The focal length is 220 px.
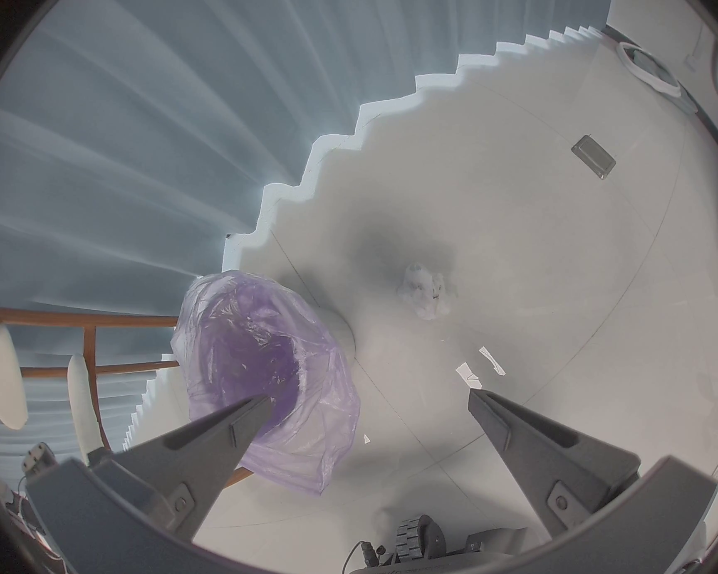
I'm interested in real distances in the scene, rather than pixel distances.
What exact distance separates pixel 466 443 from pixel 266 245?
2.351ft

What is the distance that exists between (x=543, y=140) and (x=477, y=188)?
0.916 ft

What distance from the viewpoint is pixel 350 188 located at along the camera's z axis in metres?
0.548

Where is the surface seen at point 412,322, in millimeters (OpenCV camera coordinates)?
(112, 74, 437)

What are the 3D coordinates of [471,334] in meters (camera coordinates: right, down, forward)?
(0.224, 0.095, 0.393)

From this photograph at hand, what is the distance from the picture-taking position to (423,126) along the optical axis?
1.681 ft

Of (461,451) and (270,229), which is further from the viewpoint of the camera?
(270,229)

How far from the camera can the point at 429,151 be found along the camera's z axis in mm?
492

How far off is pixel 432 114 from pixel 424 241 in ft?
1.358

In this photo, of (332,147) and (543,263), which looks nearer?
(543,263)

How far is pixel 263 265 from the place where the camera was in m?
0.600

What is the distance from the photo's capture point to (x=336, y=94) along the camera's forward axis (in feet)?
1.411

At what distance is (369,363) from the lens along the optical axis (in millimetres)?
454

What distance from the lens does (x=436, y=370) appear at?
404 mm

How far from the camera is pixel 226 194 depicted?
1.588 feet

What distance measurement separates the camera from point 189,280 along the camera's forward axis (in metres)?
0.563

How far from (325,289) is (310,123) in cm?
46.8

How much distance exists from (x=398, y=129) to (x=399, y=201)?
25.5cm

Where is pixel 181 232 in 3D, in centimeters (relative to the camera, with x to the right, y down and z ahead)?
(-50.3, -15.5, 50.3)

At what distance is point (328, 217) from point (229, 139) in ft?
1.032
